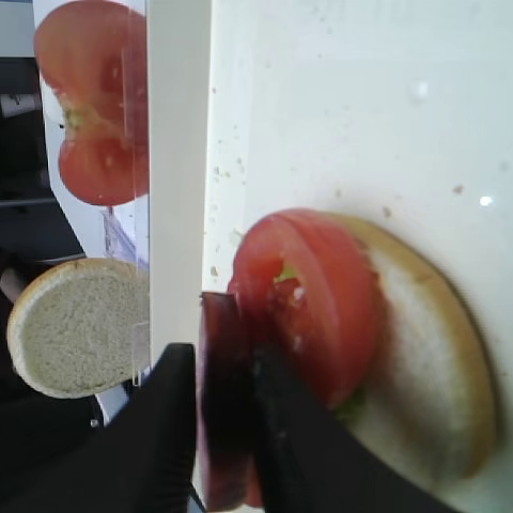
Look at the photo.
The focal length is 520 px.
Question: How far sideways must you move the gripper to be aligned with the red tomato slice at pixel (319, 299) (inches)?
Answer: right: 0.9 in

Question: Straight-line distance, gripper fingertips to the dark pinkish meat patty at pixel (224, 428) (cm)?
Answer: ~1.4 cm

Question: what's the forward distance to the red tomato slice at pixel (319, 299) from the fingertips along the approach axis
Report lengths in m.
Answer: ~0.007 m

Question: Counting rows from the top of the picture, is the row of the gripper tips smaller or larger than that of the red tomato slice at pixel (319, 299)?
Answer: larger

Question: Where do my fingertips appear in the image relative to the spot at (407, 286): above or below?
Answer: below

